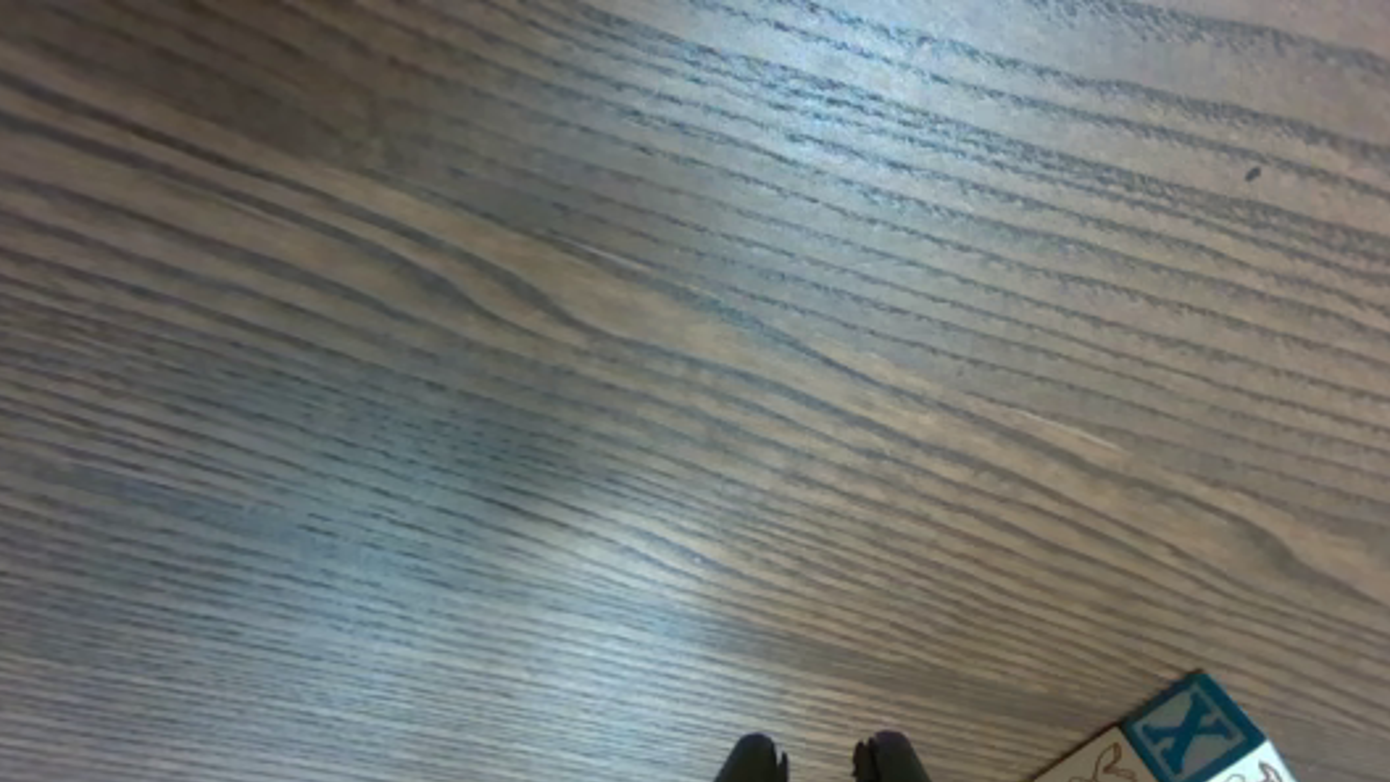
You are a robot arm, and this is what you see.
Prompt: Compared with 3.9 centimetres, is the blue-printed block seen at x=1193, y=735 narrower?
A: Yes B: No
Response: A: Yes

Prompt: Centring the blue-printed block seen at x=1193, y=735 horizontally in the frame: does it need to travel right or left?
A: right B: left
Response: B: left

